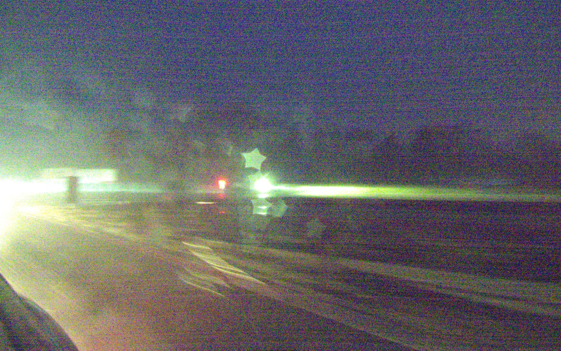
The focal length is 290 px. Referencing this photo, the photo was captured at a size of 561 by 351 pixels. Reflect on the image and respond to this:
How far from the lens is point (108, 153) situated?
38.3ft

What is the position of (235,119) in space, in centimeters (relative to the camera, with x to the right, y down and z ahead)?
(-985, -1282, 6985)

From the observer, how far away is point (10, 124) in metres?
3.22

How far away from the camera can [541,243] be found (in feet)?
21.4

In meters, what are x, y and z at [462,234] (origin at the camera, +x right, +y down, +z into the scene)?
(4.75, 1.48, 7.41)

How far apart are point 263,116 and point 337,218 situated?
65373mm

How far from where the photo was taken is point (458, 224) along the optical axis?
29.5ft

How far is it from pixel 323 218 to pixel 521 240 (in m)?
5.46

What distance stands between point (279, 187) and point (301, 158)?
1393 inches

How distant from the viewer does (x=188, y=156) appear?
78.5 meters

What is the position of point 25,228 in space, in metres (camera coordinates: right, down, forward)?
(-7.63, 1.58, 8.88)

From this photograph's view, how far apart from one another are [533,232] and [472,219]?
160cm

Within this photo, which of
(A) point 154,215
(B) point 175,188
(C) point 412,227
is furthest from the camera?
(B) point 175,188

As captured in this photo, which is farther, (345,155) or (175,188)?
(345,155)

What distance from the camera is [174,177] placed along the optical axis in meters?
77.8

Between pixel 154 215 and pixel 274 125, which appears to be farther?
pixel 274 125

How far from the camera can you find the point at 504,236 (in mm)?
7166

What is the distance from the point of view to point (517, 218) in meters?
10.1

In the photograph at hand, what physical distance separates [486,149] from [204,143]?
5530 centimetres

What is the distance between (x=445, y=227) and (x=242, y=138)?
6370 centimetres

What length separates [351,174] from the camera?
250 ft

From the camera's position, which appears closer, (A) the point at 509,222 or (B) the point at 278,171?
(A) the point at 509,222

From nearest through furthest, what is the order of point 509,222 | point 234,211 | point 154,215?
point 509,222 → point 154,215 → point 234,211
